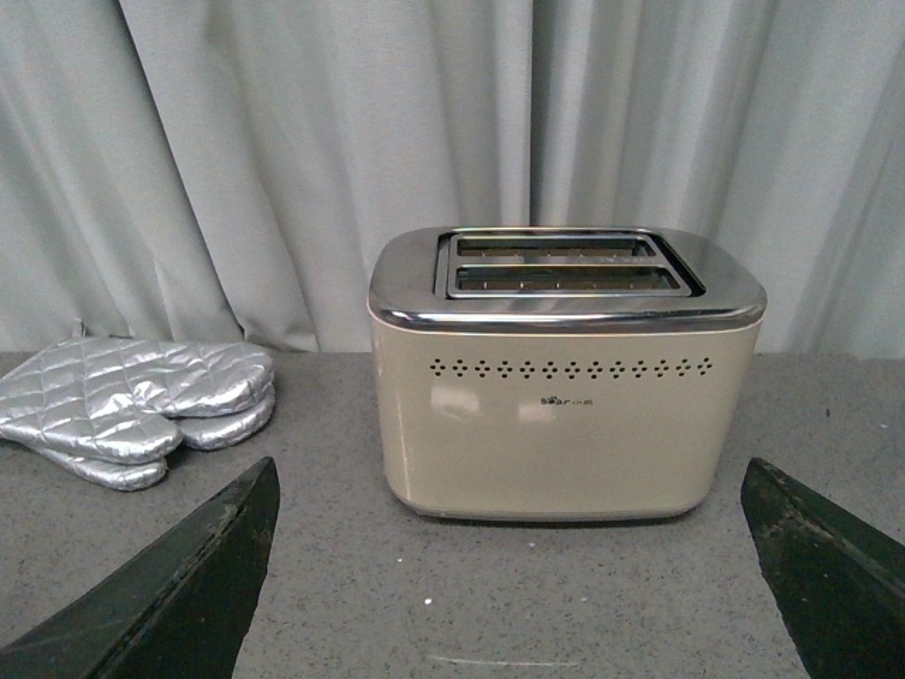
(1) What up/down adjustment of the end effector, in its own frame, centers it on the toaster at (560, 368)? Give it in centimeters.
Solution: Down 11.1 centimeters.
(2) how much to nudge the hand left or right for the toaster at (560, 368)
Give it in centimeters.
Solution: Right 5.5 centimeters.
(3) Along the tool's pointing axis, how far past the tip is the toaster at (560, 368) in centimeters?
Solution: Approx. 20.9 centimeters.
